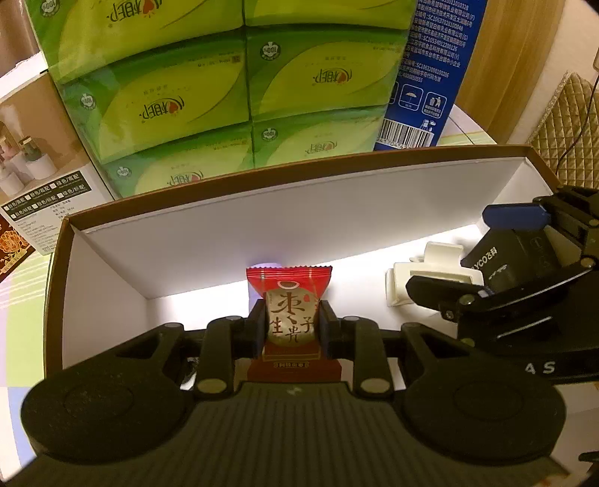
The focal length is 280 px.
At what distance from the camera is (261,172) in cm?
13.0

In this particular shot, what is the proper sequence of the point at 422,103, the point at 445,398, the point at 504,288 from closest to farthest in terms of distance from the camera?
the point at 445,398
the point at 504,288
the point at 422,103

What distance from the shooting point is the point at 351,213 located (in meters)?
0.18

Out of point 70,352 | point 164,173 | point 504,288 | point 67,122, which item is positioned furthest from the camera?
point 164,173

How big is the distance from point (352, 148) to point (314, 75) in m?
0.10

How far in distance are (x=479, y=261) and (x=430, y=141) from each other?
0.492 ft

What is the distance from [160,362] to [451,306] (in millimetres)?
121

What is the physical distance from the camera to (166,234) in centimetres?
14.6

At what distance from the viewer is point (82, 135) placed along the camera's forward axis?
0.15 metres

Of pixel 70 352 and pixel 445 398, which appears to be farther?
pixel 70 352

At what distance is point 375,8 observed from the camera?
142 mm

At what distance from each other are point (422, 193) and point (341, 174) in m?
0.07

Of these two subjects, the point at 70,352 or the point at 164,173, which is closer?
the point at 70,352

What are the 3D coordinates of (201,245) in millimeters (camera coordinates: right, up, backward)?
(-56, -4, -164)

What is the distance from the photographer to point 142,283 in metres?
0.18

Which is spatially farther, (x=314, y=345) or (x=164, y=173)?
(x=164, y=173)

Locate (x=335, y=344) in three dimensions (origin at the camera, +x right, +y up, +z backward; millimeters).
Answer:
(15, -39, -97)

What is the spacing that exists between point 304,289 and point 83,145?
0.19 m

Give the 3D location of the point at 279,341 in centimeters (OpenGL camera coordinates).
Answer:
(-0.7, -5.0, -12.8)

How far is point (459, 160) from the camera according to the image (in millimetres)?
157

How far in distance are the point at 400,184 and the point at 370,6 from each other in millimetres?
132

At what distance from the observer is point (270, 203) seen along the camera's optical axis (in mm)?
148

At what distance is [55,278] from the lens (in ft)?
0.32
